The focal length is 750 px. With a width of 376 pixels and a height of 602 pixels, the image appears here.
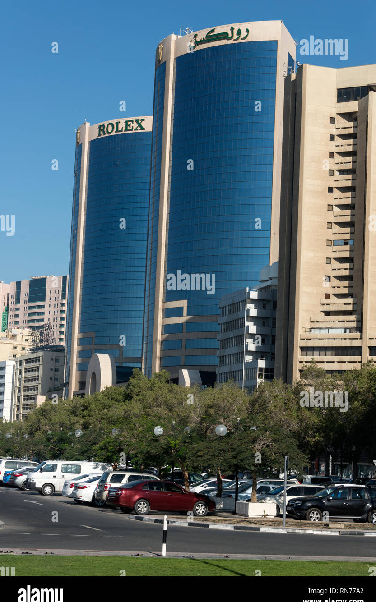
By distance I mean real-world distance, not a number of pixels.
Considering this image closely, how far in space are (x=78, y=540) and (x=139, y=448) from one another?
23546mm

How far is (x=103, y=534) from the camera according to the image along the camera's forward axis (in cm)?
2174

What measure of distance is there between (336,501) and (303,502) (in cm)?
174

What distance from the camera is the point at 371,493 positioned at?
34626 mm

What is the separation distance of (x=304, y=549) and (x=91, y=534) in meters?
6.04

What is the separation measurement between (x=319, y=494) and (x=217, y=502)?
16.2 feet

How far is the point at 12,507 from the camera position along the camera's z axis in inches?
1241

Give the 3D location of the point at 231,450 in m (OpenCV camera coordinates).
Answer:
(1.97, 6.77, 34.00)

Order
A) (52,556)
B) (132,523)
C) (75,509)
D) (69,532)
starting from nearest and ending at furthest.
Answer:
1. (52,556)
2. (69,532)
3. (132,523)
4. (75,509)

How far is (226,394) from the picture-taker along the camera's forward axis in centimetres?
6621

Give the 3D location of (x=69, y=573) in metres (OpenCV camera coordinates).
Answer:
(-2.05, 4.73, 13.05)

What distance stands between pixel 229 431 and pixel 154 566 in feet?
74.2

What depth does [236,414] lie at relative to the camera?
4737cm

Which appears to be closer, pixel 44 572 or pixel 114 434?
pixel 44 572

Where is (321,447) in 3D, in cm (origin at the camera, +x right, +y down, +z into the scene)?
(1082, 1185, 6101)

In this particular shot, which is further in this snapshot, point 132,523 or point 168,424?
point 168,424

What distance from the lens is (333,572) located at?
14823 mm

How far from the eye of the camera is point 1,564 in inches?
536

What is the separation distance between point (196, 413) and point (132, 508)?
1021 inches

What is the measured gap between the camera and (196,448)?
35.0 metres

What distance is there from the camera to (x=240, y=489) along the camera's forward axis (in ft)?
135
